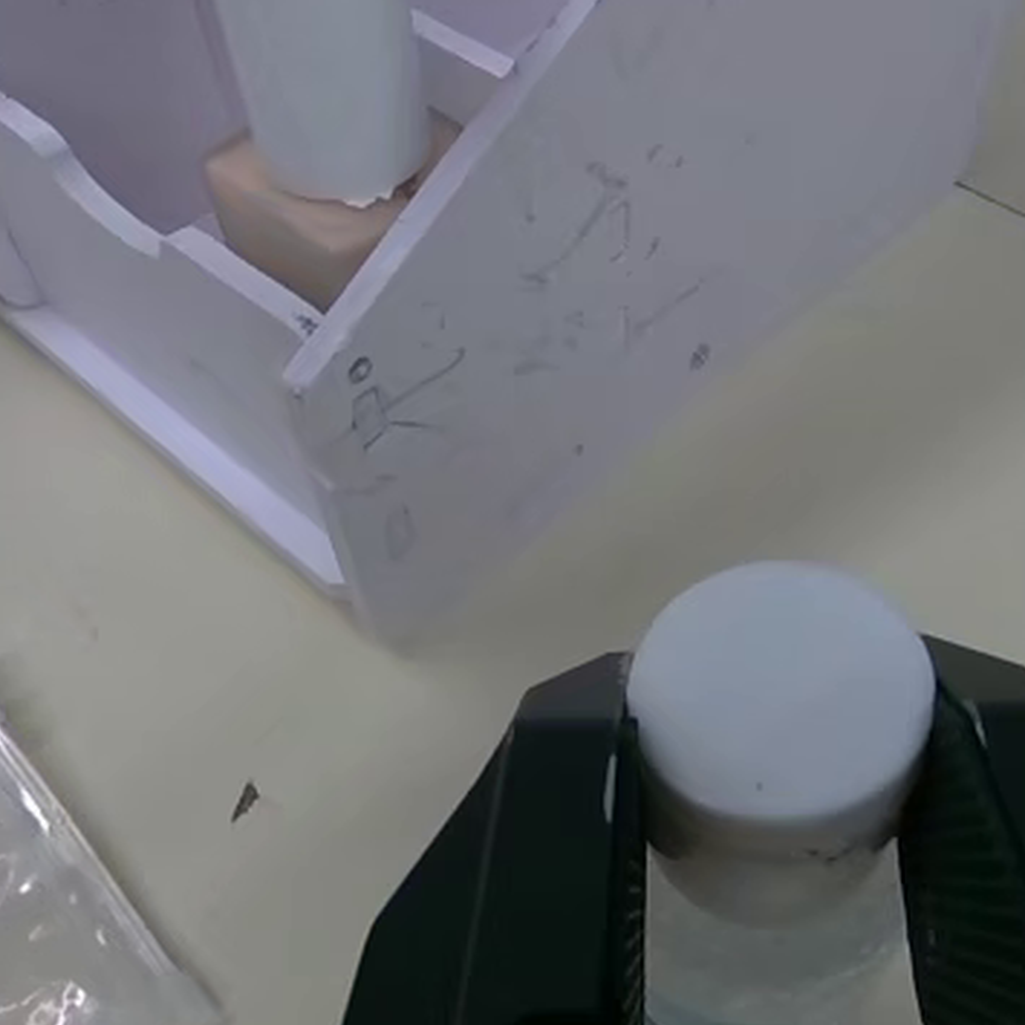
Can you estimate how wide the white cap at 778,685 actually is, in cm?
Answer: About 2.0 cm
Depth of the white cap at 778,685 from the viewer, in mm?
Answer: About 83 mm
